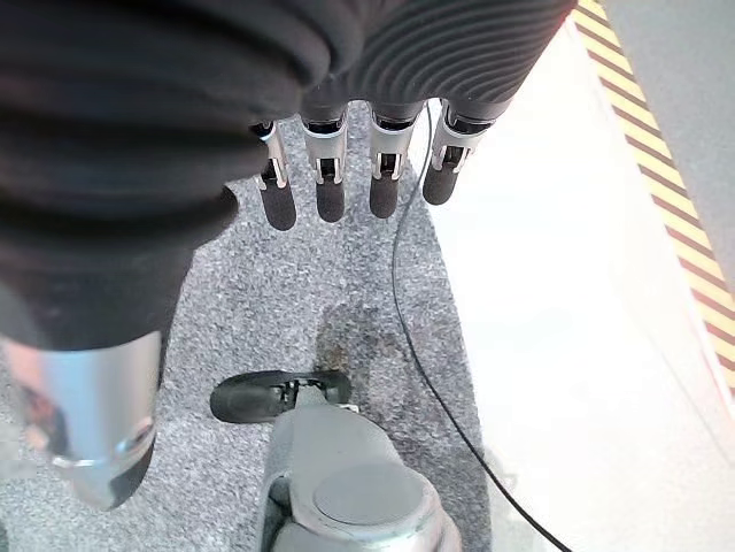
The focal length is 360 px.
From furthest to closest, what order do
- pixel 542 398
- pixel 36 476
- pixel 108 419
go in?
pixel 542 398 → pixel 36 476 → pixel 108 419

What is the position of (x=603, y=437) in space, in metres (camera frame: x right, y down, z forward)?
(0.429, 0.243, 0.621)

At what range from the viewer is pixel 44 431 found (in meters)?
0.057

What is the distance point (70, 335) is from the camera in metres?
0.049

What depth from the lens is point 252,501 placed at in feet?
1.674

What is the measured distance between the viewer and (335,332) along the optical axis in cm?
56.8

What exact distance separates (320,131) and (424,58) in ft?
0.201

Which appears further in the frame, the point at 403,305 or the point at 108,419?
the point at 403,305

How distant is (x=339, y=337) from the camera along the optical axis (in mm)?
567

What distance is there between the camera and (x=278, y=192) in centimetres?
16.2

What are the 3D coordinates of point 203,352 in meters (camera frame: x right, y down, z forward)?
(-0.218, 0.085, 0.535)

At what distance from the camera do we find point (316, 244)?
0.590 m

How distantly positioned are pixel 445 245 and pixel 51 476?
680 millimetres

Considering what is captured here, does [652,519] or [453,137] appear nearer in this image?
[453,137]

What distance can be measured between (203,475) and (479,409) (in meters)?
0.426

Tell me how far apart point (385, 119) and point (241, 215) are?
49.5cm

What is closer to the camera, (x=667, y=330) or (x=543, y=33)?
(x=543, y=33)

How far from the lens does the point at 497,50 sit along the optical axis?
0.074 metres

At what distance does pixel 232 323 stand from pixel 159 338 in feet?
1.667

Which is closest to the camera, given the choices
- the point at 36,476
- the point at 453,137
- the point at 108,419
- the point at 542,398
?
the point at 108,419

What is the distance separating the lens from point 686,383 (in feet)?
2.194

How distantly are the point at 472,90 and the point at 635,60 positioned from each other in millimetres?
1034

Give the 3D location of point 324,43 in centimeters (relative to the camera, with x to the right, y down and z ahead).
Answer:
(-0.4, -4.1, 5.9)
